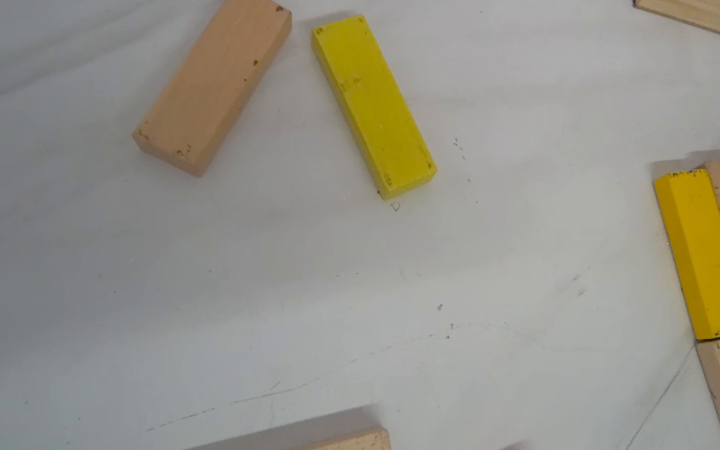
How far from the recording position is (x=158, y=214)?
0.806 feet

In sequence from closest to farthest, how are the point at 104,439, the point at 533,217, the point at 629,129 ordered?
the point at 104,439 → the point at 533,217 → the point at 629,129

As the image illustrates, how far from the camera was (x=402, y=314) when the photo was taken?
0.805 feet

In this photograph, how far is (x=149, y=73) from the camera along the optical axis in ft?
0.859

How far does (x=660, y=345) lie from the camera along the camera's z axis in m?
0.256

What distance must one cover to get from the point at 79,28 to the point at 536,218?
0.238 meters

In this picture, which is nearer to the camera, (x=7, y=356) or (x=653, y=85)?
(x=7, y=356)

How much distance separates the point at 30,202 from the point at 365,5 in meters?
0.180

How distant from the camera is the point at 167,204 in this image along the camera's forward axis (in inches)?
9.74

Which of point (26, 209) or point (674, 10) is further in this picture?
point (674, 10)

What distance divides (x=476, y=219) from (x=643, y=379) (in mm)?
119

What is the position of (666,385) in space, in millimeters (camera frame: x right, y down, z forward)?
(164, 81, 251)

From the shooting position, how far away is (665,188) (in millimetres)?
268

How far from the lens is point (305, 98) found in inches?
10.56

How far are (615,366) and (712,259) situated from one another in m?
0.081

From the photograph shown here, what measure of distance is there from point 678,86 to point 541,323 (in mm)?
182

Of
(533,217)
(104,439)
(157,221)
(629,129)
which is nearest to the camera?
(104,439)

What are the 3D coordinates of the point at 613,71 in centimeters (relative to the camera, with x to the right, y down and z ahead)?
(16.0, -9.1, 29.6)

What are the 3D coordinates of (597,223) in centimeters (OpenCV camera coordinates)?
(13.4, -0.1, 26.9)

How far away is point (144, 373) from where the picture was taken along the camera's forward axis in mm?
229

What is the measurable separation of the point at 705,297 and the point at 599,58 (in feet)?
0.486

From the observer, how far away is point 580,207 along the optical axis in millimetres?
271
